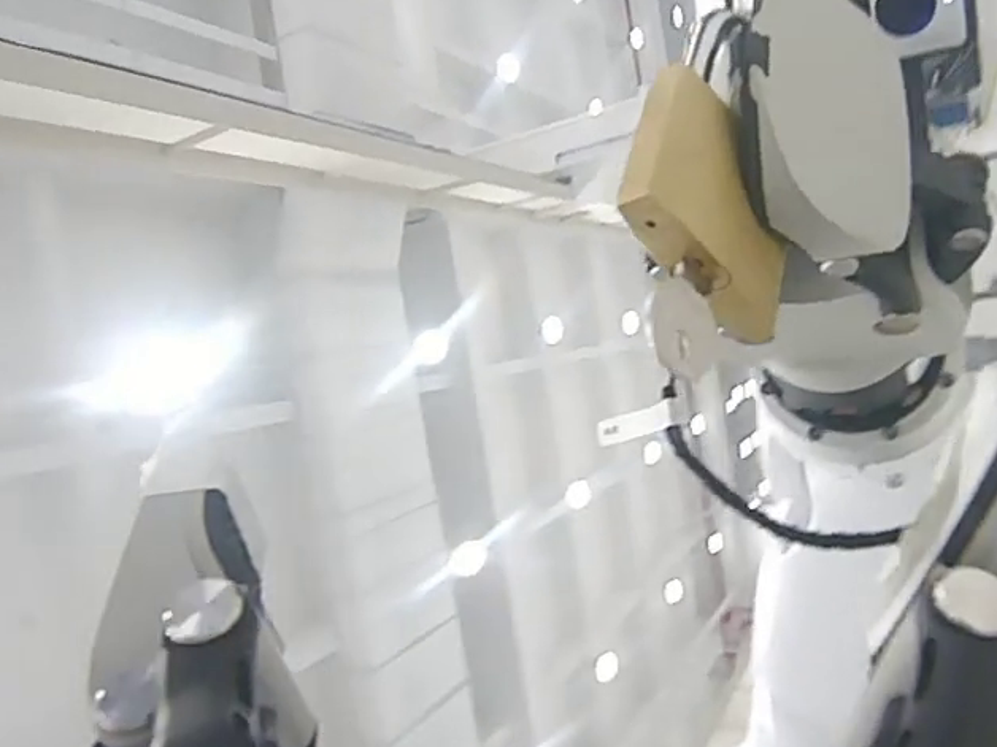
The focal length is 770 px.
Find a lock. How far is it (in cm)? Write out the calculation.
Pixel: (702, 200)
Edges: (635, 236), (747, 192)
Span in the image = sqrt((747 - 635)^2 + (236 - 192)^2) = 120 px
Actual span ≈ 2.4 cm
Depth = focal length * actual span / span in the image = 770 * 2.4 / 120 = 15.4 cm
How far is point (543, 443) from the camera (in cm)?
545.6
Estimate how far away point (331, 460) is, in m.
3.934
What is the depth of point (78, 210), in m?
3.057
